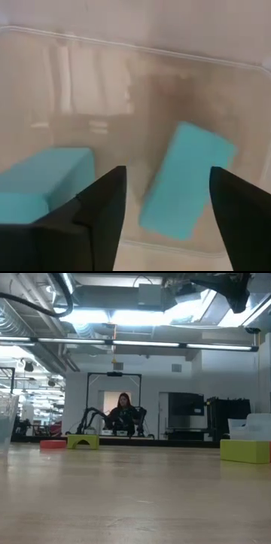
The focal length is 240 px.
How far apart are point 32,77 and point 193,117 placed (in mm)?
96

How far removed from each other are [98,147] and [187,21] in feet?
0.290

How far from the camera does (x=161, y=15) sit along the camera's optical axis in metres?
0.135

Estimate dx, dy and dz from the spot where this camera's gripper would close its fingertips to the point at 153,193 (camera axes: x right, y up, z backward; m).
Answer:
(-0.005, -0.013, -0.027)

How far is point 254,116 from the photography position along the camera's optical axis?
142mm

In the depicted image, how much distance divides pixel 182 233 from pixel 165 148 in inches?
1.95

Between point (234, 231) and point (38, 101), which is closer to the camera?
point (234, 231)

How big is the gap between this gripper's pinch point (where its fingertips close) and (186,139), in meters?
0.030

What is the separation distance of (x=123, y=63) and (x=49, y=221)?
101mm

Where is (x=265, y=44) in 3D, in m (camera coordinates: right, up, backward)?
(0.074, 0.052, -0.136)

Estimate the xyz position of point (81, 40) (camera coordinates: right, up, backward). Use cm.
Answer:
(-3.0, 5.4, -13.8)

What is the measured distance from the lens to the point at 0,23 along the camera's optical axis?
13.8 centimetres

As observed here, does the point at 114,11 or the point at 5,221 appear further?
the point at 114,11

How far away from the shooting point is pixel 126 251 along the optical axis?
155 mm

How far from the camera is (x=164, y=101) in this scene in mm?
142

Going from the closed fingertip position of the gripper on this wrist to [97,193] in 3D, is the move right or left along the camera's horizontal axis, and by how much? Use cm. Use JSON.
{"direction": "left", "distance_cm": 2.7}

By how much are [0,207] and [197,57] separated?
11.9cm

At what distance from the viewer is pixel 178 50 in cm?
13.8

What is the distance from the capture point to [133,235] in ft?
0.504

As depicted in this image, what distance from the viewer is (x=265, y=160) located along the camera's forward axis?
0.146m

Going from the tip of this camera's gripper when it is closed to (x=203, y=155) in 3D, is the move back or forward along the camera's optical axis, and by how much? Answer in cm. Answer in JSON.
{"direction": "forward", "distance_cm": 2.1}

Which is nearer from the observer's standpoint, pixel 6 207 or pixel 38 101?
pixel 6 207

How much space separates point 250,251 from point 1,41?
0.156 m

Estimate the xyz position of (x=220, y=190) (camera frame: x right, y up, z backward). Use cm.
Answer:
(3.2, -2.1, -9.0)

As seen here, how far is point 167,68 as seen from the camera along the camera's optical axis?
0.457 ft
